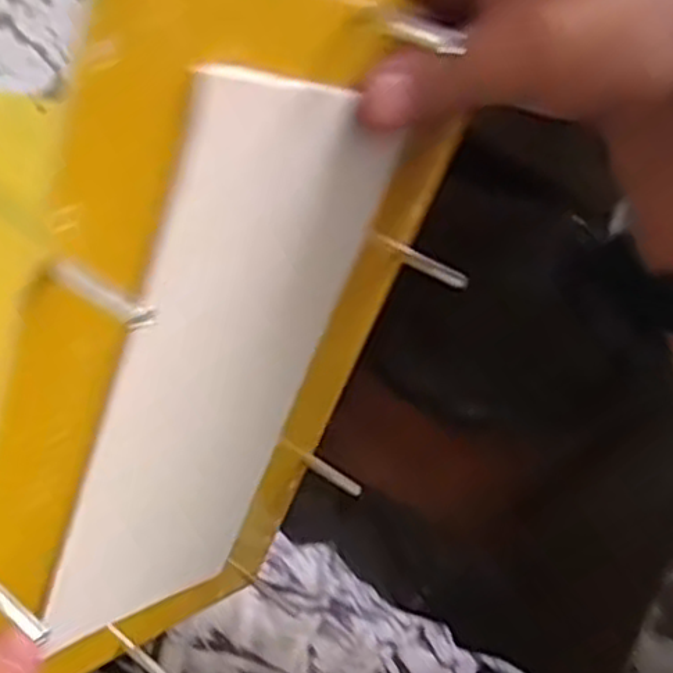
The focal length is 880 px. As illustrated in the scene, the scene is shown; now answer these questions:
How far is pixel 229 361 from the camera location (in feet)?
0.972

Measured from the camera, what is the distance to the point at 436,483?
110.6 cm

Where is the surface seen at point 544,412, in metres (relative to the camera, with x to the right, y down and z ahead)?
(0.206, 0.086, 0.961)

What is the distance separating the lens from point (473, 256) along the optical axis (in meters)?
0.891

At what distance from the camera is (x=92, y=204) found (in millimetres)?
204

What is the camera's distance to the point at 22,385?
210 millimetres

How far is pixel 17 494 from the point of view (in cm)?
23.0

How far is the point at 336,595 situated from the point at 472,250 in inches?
17.24

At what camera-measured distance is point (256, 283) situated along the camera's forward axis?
28.8cm

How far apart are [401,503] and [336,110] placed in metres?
0.949

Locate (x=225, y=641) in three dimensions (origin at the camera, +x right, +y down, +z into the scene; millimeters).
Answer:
(-66, 184, 506)

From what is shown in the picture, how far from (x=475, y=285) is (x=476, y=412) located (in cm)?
16.8

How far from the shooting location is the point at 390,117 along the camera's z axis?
0.282 m

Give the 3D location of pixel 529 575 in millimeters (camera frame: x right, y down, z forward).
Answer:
(235, 302, 1123)

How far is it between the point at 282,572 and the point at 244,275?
0.308m

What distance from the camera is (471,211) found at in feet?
2.835

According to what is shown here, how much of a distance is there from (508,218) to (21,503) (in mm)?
675
